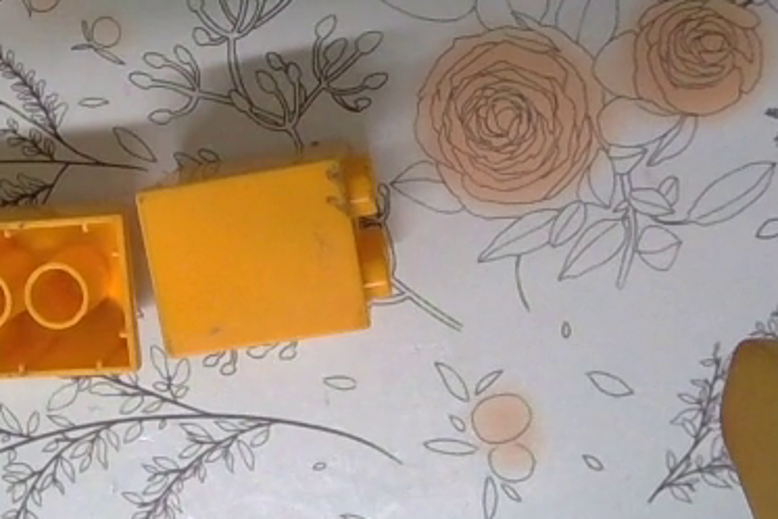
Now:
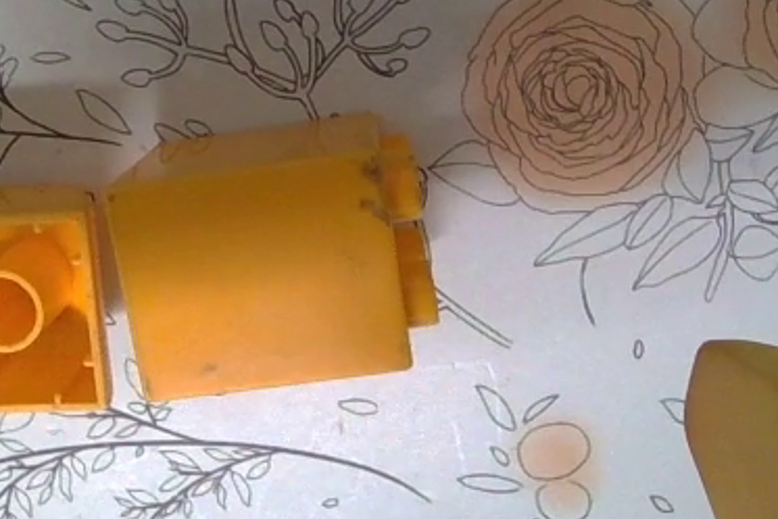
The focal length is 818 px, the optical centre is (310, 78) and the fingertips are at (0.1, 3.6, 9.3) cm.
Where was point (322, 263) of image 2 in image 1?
[299, 246]
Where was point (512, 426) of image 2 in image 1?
[465, 397]
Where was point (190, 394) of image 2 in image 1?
[202, 352]
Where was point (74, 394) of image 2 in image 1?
[111, 361]
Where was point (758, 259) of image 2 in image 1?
[658, 253]
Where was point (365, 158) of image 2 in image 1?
[329, 165]
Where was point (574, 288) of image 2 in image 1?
[511, 280]
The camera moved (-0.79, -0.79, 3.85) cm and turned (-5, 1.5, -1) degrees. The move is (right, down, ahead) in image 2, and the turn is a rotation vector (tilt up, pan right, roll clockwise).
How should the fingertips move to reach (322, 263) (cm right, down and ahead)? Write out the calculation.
In image 1: (299, 246)
Lens distortion: small
Without the rotation = (299, 246) rotated by (5, -1.5, 1) degrees = (276, 172)
Shift in y = 172 - 263 = -91 px
Pixels from centre = 172 - 78 = 94 px
Depth = (focal length · move down - pixels from centre · move ahead) / shift = (818 · (-0.79) - 94 · 3.85) / (-91) = (-646.22 - 361.9) / (-91) = -1008.12 / (-91) = 11.1 cm
Right of the camera = (x - centre x) · depth / focal length = (322 - 310) · 11.1 / 818 = 0.2 cm
Down from the camera = (y - centre y) · depth / focal length = (263 - 78) · 11.1 / 818 = 2.5 cm
From the fingertips = (right, down, depth) - fingertips = (0.2, 2.5, 11.1) - (0.1, 3.6, 9.3) = (0.1, -1.1, 1.8) cm
Would the fingertips close on that exact spot? no
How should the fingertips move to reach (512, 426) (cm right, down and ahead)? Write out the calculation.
In image 1: (465, 397)
Lens distortion: small
Without the rotation = (465, 397) rotated by (5, -1.5, 1) degrees = (434, 318)
Shift in y = 318 - 426 = -108 px
Pixels from centre = 318 - 78 = 240 px
Depth = (focal length · move down - pixels from centre · move ahead) / shift = (818 · (-0.79) - 240 · 3.85) / (-108) = (-646.22 - 924) / (-108) = -1570.22 / (-108) = 14.5 cm
Right of the camera = (x - centre x) · depth / focal length = (512 - 310) · 14.5 / 818 = 3.6 cm
Down from the camera = (y - centre y) · depth / focal length = (426 - 78) · 14.5 / 818 = 6.2 cm
From the fingertips = (right, down, depth) - fingertips = (3.6, 6.2, 14.5) - (0.1, 3.6, 9.3) = (3.5, 2.6, 5.2) cm
Would the fingertips close on that exact spot? no
